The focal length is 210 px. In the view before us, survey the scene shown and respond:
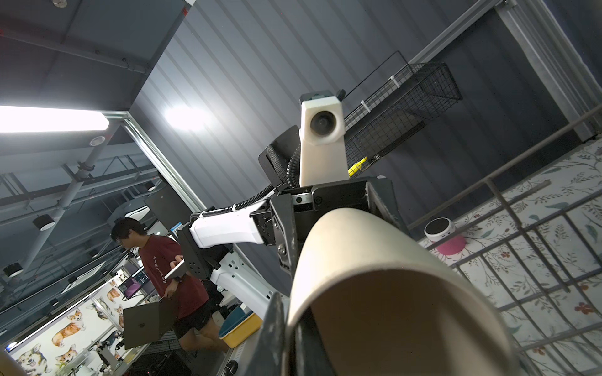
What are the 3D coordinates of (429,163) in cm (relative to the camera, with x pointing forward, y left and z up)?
(60.9, -40.5, 5.3)

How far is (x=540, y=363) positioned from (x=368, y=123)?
507mm

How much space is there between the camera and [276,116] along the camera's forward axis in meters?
0.664

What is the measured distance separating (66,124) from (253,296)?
674 mm

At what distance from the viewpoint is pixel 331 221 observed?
0.121 metres

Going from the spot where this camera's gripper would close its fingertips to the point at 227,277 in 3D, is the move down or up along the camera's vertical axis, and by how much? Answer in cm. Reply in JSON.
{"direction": "down", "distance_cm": 13.8}

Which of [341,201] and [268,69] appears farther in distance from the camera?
[268,69]

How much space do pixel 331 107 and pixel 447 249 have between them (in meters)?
0.498

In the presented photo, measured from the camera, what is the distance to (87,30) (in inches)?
83.61

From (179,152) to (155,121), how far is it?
0.129 metres

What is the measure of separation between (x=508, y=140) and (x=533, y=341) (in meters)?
0.476

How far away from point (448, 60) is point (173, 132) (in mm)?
862

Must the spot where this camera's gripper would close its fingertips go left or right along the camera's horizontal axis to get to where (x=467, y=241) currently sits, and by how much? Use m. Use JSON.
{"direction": "right", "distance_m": 0.408}

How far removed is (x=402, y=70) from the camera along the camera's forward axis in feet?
1.800

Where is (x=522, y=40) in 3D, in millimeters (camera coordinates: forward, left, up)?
(497, -549, 313)

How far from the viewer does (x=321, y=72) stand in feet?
1.986

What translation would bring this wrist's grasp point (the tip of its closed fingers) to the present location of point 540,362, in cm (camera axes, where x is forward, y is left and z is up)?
(17.6, -32.2, -16.5)

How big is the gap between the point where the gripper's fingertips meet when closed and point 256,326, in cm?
88.0

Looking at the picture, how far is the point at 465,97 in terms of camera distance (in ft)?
1.814

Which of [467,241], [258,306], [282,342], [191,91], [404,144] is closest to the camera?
[282,342]

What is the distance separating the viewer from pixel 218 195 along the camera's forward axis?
785 millimetres

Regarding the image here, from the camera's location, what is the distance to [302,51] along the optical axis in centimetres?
60.2

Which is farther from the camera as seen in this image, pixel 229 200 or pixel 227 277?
pixel 229 200

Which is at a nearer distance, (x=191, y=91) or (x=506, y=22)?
(x=506, y=22)

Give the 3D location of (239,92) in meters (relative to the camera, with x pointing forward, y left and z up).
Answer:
(0.670, 0.159, 0.268)

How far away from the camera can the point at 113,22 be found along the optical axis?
2.212 m

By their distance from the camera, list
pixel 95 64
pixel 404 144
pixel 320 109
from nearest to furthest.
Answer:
pixel 320 109 < pixel 404 144 < pixel 95 64
